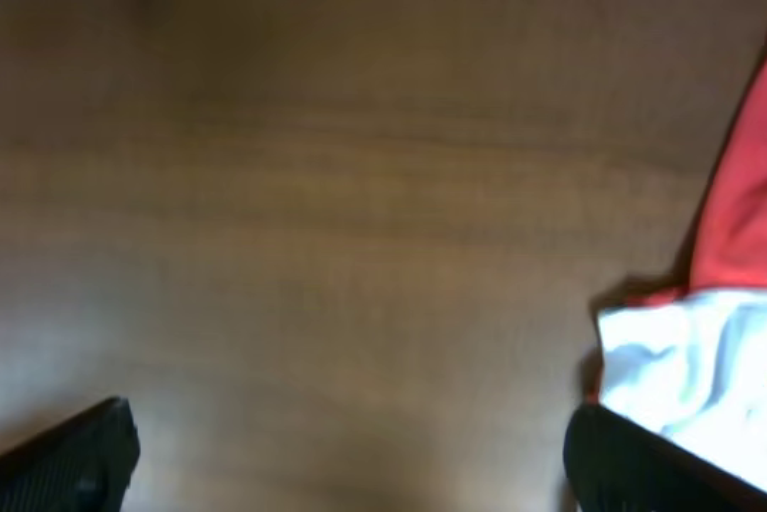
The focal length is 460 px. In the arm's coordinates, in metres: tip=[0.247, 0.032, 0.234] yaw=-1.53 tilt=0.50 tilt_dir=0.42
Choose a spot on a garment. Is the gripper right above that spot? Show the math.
Garment: pixel (706, 350)
Going straight down, the gripper lands at: (420, 315)
Gap right in the picture ~ 0.173 m
Gap up in the picture ~ -0.015 m
Picture right, in the arm's axes = (cos(yaw), sin(yaw)) = (cos(-1.53), sin(-1.53)) = (0.041, -0.999)
Picture up, in the arm's axes = (-sin(yaw), cos(yaw)) = (0.999, 0.041)
Move = gap right * picture right + gap up * picture up = 0.173 * (0.041, -0.999) + (-0.015) * (0.999, 0.041) = (-0.008, -0.173) m
Goal = tip + move = (0.247, 0.032) + (-0.008, -0.173) = (0.239, -0.141) m
Length of the move = sqrt((-0.008)**2 + (-0.173)**2) = 0.173 m
Lined up (within 0.02 m)? 0.173 >= 0.02, so no
